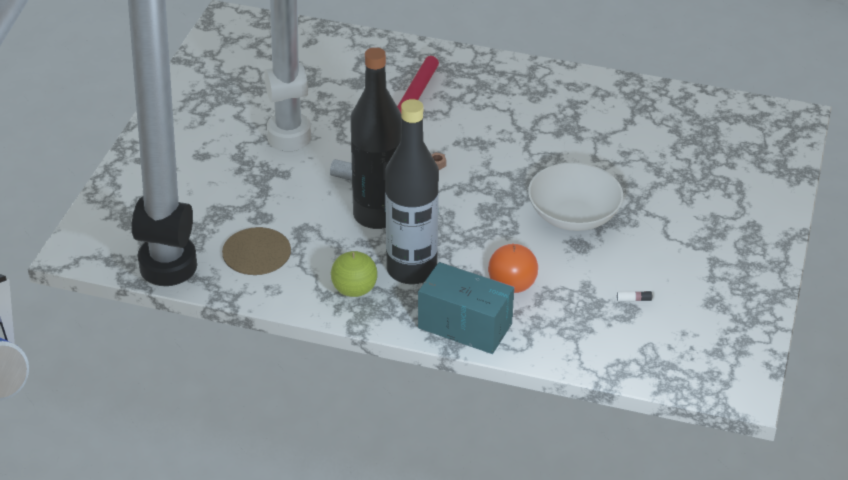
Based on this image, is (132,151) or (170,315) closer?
(132,151)

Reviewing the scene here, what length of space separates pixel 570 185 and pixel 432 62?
14.85 inches

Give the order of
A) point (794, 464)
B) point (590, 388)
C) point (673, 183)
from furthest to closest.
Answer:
point (794, 464) → point (673, 183) → point (590, 388)

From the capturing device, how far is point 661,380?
2307mm

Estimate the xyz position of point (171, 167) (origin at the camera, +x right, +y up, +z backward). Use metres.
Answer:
(-0.355, 0.102, -2.335)

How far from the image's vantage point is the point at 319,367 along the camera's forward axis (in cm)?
361.3

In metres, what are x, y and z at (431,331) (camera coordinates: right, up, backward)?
(0.011, -0.131, -2.369)

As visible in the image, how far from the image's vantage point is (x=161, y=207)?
92.99 inches

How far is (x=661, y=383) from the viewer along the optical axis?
2.302 meters

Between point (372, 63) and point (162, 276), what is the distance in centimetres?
43.8

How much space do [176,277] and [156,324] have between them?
1.308 metres

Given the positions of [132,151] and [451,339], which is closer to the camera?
[451,339]

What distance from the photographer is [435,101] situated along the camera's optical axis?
2777mm

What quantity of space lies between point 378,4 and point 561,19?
514mm

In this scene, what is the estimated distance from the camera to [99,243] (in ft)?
8.229

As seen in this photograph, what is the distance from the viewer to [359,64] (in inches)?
112.31

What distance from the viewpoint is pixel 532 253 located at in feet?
7.922

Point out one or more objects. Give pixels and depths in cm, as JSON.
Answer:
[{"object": "bottle", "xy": [411, 202], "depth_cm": 234.0}, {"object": "box", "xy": [465, 307], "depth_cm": 230.5}]
